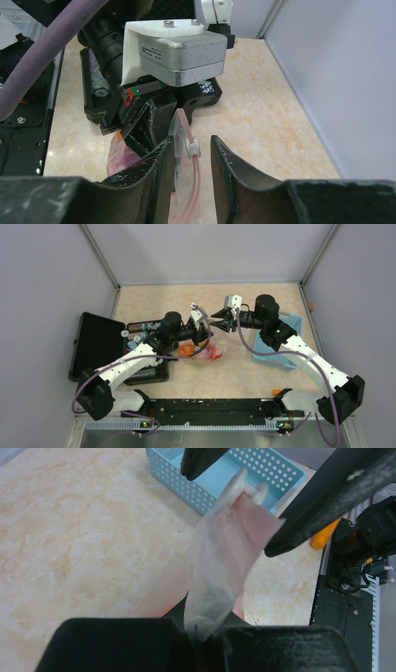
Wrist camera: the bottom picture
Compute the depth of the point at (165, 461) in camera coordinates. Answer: 0.388 m
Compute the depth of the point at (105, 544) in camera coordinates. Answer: 0.384 m
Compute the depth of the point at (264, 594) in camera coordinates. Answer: 0.389 m
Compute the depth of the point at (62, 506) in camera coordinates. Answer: 0.403 m
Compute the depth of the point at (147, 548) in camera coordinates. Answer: 0.393 m
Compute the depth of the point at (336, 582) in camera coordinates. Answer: 0.412 m
